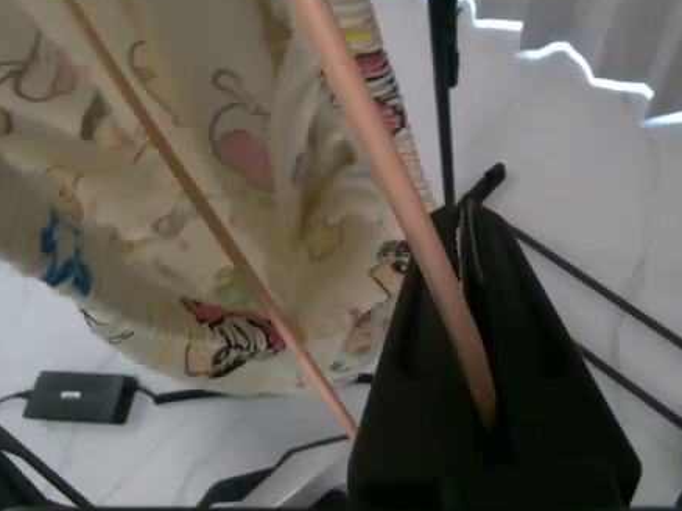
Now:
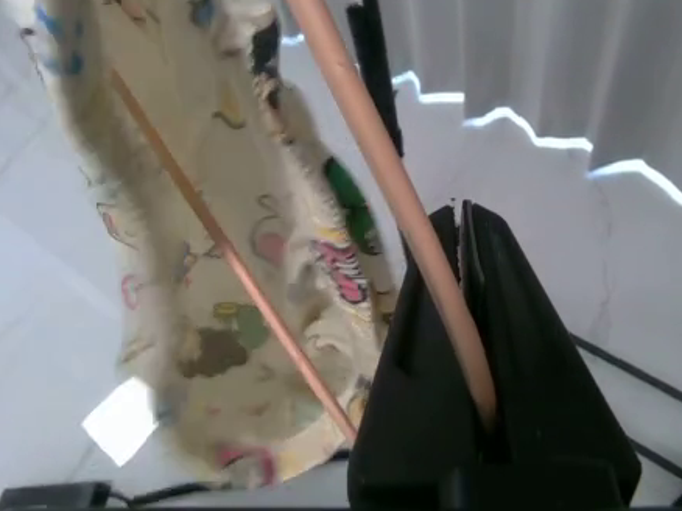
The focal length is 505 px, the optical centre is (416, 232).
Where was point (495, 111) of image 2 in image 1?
[553, 45]
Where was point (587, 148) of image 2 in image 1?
[646, 94]
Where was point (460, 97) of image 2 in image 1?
[518, 26]
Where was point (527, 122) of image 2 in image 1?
[585, 59]
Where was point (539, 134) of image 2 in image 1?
[597, 74]
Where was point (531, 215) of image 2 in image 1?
[577, 160]
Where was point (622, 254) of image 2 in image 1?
[667, 211]
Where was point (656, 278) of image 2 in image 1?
out of view
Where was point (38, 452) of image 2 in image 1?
[71, 341]
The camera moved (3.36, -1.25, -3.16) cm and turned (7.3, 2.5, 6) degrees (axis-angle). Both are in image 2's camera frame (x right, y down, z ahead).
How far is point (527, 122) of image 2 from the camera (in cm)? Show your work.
Same point in image 1: (585, 59)
Lens distortion: small
Corrected for the turn = (585, 59) rotated by (-7.3, -2.5, -6) degrees = (541, 115)
Parallax in x = 541 - 527 = 14 px
Pixels from centre = 541 - 416 = 125 px
Depth = (focal length · move right - pixels from centre · move ahead) / parallax = (505 · 3.36 - 125 · (-3.16)) / 14 = (1696.8 - (-395)) / 14 = 2091.8 / 14 = 149.4 cm
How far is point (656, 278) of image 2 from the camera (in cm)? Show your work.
Same point in image 1: out of view, so can't triangulate
Depth ≈ 120.2 cm
